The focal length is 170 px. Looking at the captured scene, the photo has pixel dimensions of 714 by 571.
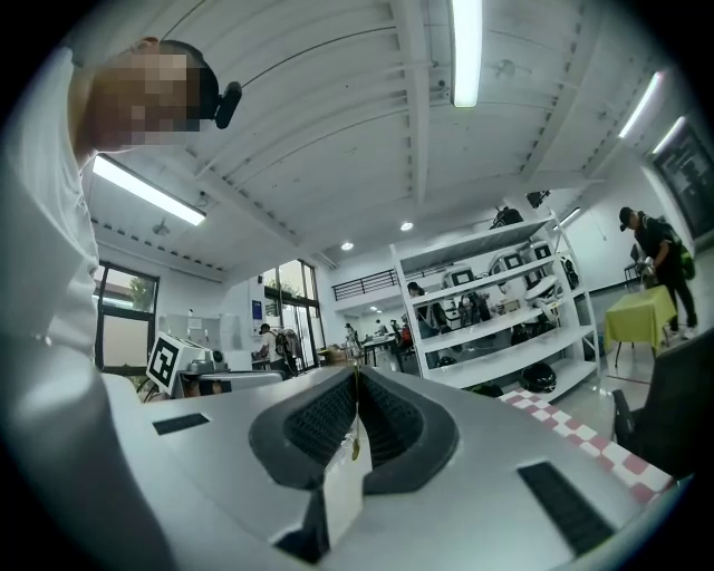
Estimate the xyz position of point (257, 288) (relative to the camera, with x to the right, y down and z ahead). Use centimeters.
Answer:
(-250.1, 9.0, 382.3)

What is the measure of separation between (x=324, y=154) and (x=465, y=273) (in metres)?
1.833

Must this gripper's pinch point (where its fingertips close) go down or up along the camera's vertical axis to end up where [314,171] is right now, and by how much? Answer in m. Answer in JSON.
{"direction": "up", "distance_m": 1.239}

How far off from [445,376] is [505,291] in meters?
4.101

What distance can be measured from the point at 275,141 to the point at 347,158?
28.19 inches

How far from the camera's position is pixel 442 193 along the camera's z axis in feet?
6.865

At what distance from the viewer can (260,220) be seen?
1.780m

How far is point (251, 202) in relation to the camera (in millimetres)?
1648

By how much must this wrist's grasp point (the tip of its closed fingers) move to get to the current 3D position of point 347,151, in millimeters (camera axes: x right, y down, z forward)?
(-98, -1358, 1291)

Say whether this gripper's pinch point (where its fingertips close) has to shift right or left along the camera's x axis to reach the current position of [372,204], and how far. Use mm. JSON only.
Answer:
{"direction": "right", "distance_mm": 201}

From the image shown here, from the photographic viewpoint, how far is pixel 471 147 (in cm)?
144.7

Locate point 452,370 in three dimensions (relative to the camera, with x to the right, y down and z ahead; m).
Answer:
(0.972, 0.892, 1.507)

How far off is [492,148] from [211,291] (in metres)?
5.027

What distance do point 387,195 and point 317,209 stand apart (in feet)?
3.175

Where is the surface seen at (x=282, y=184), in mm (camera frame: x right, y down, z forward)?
(-822, -1092, 1597)

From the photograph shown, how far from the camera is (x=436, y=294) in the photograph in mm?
1363

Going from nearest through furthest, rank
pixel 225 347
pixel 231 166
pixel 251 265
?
pixel 231 166, pixel 225 347, pixel 251 265

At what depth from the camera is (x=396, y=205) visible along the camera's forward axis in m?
2.262

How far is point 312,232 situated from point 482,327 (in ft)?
8.286

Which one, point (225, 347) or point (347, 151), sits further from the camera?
point (225, 347)

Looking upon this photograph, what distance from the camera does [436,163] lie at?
1.681 metres

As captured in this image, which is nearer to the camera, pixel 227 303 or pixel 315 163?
pixel 315 163

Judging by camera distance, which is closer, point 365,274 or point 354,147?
point 354,147

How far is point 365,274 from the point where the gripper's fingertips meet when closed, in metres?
6.043

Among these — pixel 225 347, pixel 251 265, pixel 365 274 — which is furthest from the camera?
pixel 365 274

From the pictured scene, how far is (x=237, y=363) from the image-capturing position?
2.384 metres

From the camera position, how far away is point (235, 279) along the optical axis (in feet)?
9.435
